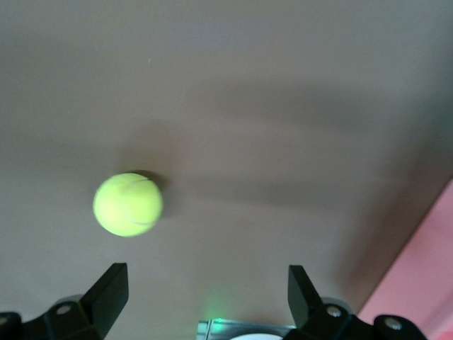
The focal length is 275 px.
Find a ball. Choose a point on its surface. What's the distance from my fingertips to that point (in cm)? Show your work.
Where the fingertips would meet: pixel (209, 271), depth ~ 16.4 cm
Ball: pixel (128, 204), depth ~ 26.8 cm
Forward = object depth - fingertip depth = 26.8 - 16.4 = 10.4 cm
Right of the fingertips ~ -8.7 cm
Down from the fingertips ~ -2.7 cm
Straight-line distance = sqrt(forward**2 + right**2 + down**2) = sqrt(10.4**2 + (-8.7)**2 + (-2.7)**2) = 13.8 cm
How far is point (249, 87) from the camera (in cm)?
26.4
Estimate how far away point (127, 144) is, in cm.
29.4
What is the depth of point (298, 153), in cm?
30.2
